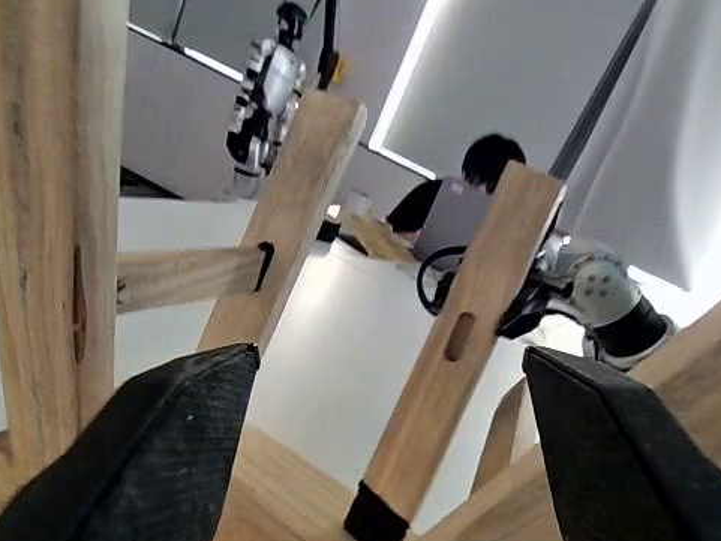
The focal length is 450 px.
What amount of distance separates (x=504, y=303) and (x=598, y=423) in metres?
0.20

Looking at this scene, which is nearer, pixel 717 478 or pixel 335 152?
pixel 717 478

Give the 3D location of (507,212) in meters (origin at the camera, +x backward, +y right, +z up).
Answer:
(-0.259, 0.085, 0.033)

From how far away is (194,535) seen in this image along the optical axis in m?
0.07

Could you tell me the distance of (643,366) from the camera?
0.10 metres

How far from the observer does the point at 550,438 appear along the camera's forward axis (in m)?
0.08

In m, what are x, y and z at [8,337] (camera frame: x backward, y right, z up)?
(-0.169, -0.122, -0.024)

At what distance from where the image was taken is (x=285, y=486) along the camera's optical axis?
0.28 m

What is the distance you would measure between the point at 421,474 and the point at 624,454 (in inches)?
8.82

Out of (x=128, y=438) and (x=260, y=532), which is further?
(x=260, y=532)

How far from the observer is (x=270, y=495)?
271 mm

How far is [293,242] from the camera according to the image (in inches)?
10.08

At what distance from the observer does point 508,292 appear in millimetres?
253

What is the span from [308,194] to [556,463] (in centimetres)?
20.0

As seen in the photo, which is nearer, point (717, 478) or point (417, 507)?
point (717, 478)

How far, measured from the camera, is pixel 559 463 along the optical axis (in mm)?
75

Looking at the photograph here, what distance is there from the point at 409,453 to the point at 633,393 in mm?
216

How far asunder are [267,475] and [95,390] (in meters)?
0.14

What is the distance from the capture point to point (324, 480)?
30.1 cm

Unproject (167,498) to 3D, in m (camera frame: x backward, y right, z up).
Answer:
(-0.064, -0.027, -0.032)
